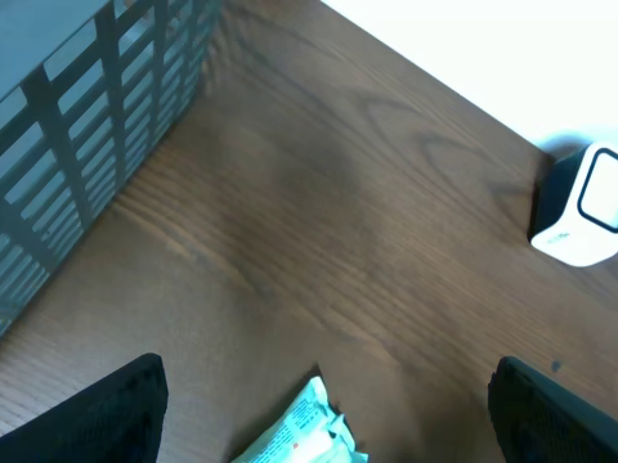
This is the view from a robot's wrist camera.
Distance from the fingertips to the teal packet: 27.0 centimeters.
